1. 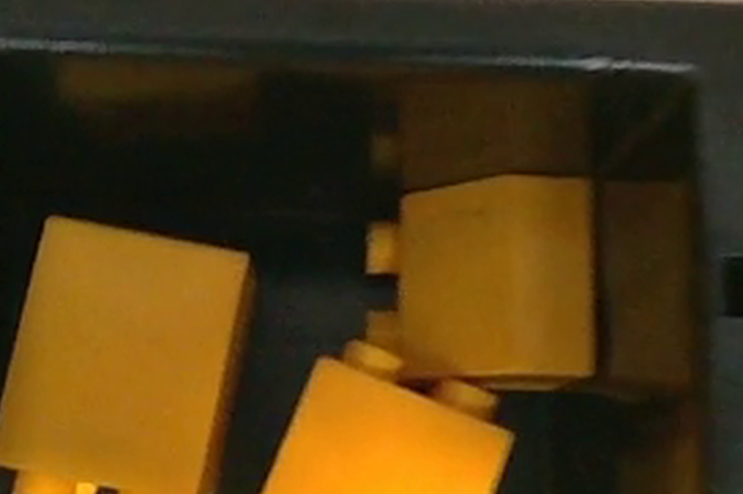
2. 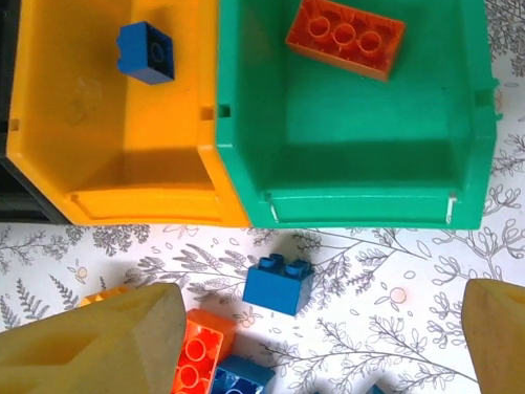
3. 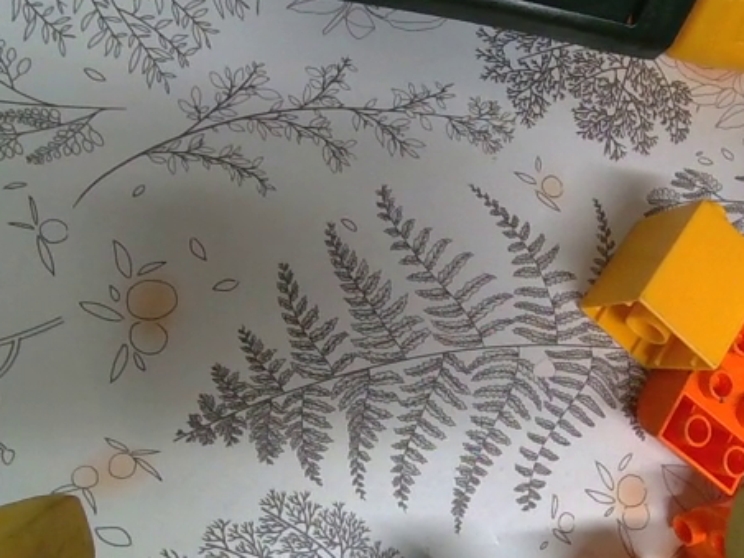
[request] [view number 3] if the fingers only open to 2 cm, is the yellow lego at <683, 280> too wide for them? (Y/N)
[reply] Y
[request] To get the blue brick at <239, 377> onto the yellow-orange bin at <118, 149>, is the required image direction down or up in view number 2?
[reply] up
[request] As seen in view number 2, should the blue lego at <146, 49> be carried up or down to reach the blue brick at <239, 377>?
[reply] down
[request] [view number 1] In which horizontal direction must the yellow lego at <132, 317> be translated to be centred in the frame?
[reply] right
